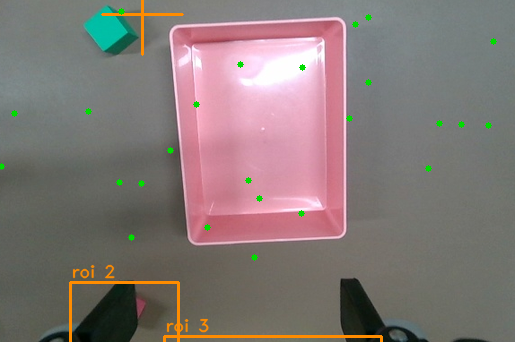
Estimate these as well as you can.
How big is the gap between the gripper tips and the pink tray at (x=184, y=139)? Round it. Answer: roughly 38 cm
